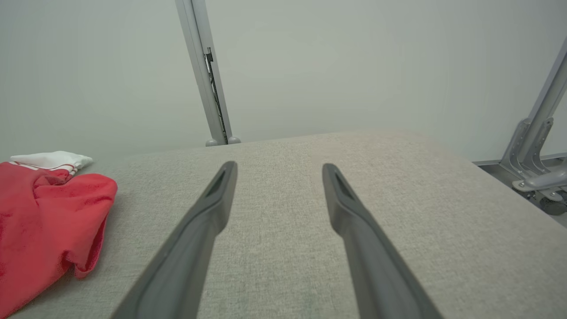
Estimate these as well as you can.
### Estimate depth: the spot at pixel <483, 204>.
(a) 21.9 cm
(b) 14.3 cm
a

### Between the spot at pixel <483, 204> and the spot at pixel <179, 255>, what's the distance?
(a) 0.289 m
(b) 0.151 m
a

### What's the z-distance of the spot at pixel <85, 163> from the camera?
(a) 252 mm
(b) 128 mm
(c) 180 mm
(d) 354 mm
d

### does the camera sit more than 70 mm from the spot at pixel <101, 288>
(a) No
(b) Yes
b

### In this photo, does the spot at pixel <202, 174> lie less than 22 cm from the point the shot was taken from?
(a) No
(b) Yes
a

